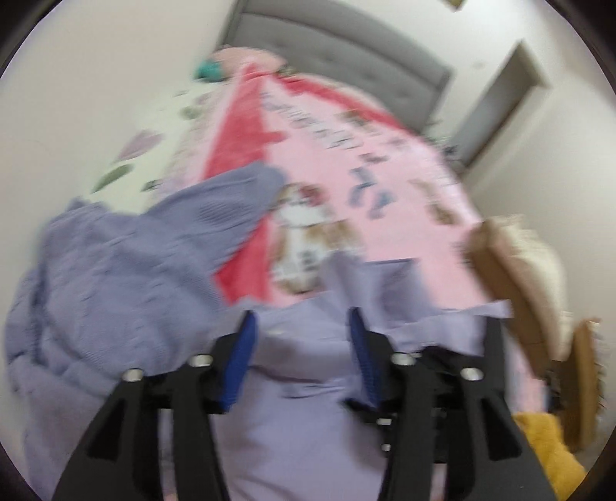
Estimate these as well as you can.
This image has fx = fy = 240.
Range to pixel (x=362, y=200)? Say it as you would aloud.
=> fifty-one centimetres
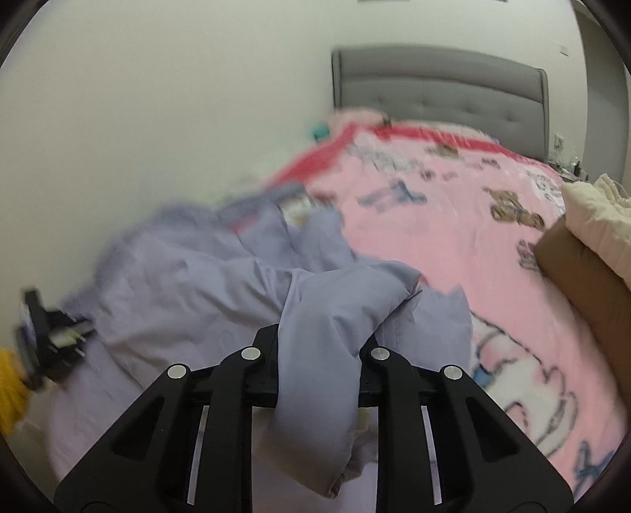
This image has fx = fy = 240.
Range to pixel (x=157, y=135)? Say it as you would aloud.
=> sixty centimetres
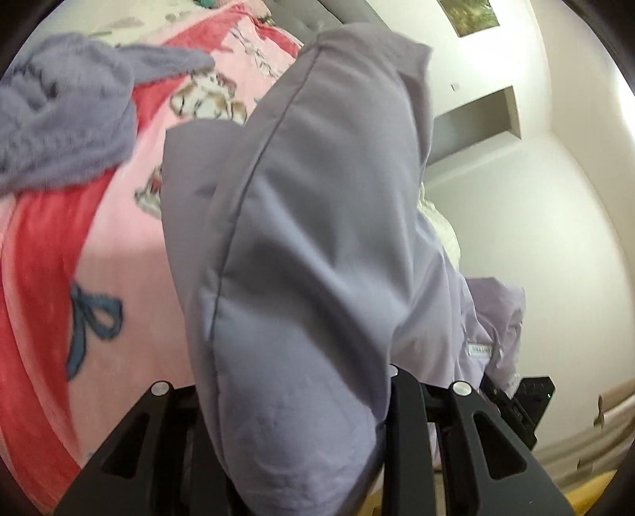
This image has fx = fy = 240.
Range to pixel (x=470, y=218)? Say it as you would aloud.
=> two hundred fifty centimetres
